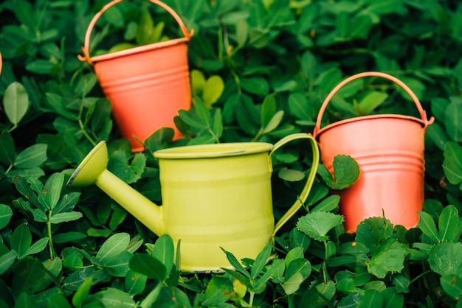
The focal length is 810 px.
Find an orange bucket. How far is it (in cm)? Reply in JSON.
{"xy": [378, 160], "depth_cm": 55.3}
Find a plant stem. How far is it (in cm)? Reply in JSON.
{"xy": [50, 235], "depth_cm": 50.9}
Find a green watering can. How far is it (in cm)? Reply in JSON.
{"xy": [204, 199], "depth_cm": 50.6}
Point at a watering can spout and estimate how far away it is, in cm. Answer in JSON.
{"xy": [116, 189], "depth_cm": 53.1}
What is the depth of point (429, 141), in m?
0.620
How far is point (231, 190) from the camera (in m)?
0.508
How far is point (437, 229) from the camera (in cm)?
53.2
